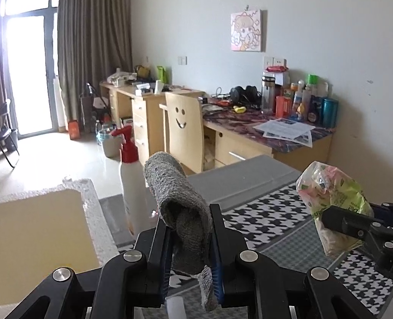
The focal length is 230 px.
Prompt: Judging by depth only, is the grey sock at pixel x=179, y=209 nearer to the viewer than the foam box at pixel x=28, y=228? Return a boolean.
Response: true

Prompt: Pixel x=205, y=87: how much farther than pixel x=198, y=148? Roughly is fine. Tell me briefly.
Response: 0.8m.

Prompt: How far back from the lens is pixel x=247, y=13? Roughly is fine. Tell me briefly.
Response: Maybe 1.4m.

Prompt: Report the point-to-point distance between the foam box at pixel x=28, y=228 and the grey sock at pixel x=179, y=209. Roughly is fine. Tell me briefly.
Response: About 0.2m.

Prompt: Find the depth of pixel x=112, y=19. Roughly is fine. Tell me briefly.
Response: 3.0m from the camera.

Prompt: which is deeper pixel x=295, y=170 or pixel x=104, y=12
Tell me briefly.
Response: Pixel x=104, y=12.

